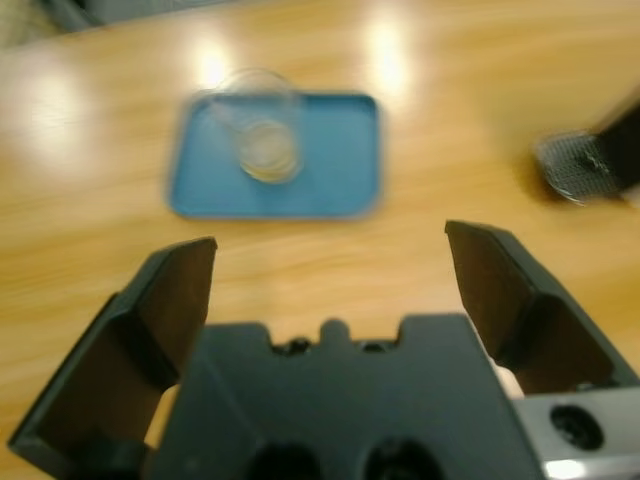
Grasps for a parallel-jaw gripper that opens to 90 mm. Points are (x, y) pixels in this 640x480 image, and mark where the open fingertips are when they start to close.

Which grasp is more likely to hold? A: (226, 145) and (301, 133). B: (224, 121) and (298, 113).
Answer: A

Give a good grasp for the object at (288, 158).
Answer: [[251, 180], [272, 114]]

